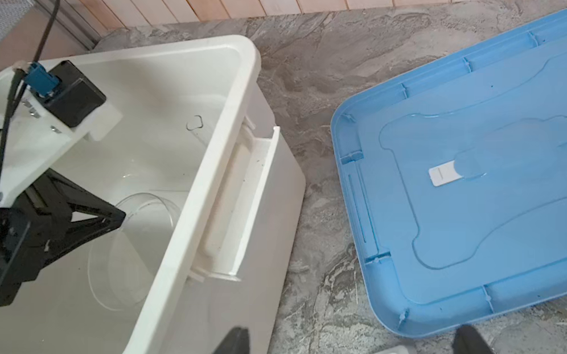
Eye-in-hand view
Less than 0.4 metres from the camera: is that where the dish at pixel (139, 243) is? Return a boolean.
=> false
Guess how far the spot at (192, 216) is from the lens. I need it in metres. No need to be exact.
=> 0.24 metres
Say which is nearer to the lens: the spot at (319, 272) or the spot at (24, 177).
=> the spot at (24, 177)
